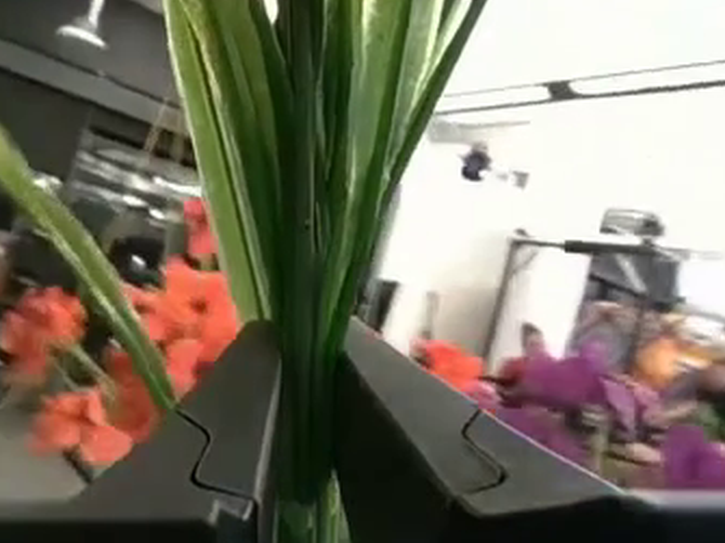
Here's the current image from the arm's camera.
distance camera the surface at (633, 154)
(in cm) 420.0 centimetres.
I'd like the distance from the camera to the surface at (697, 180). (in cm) Close to 409.3 centimetres.
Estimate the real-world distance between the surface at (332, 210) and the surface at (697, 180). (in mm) Estimated: 4398 millimetres.
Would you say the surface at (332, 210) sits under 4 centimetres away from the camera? No
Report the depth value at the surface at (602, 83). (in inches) Estimated at 127.3 inches.
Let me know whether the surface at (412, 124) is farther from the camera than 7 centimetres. Yes
